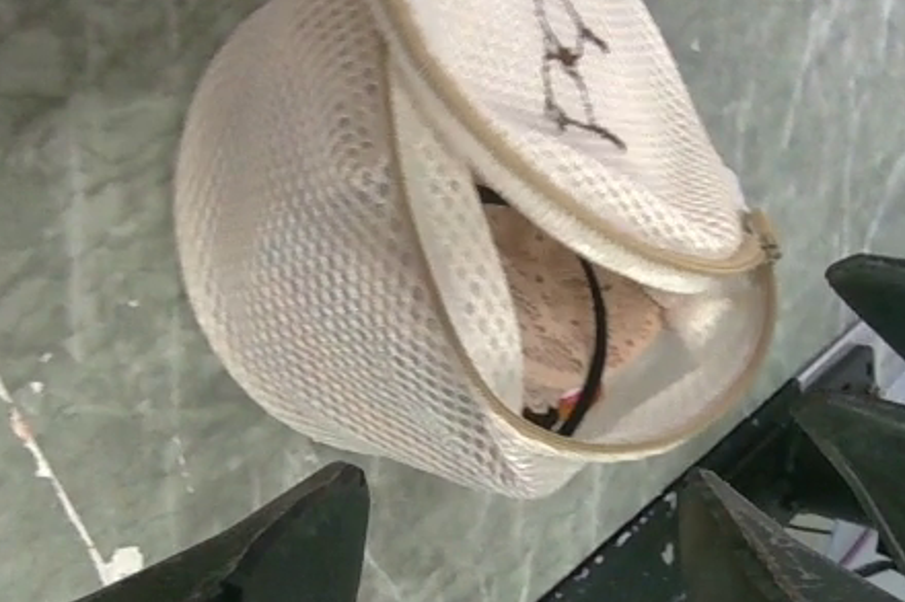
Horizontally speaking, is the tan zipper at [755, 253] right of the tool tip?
Yes

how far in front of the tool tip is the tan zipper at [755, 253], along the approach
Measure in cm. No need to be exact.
Approximately 11 cm

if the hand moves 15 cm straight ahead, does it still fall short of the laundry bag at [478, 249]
No

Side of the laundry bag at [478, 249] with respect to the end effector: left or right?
Left

